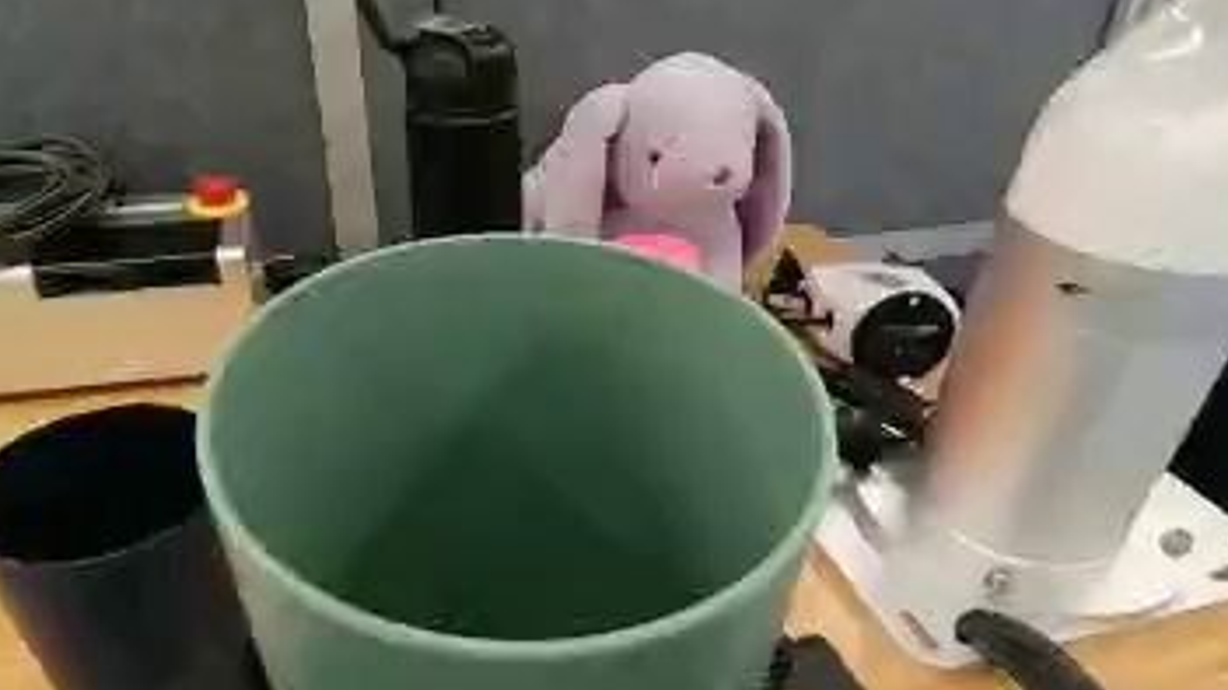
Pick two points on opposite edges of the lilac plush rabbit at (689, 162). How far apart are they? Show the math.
Actual size ≈ 19.1 cm
Edge pixels: (566, 128), (788, 190)
Apparent size = √((788 − 566)² + (190 − 128)²) = 230 px
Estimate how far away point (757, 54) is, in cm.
82.7
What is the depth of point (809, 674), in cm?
14.0
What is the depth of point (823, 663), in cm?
14.0
